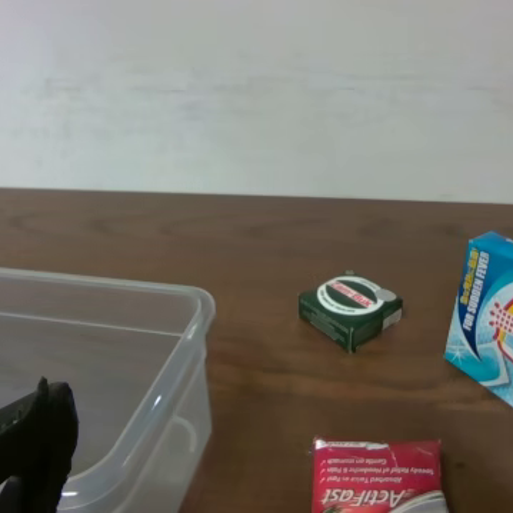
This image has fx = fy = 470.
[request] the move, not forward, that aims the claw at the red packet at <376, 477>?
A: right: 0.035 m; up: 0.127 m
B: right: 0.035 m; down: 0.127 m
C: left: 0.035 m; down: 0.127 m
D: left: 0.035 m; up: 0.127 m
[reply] B
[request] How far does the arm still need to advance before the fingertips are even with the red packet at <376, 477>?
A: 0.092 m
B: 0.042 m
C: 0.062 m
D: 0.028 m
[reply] A
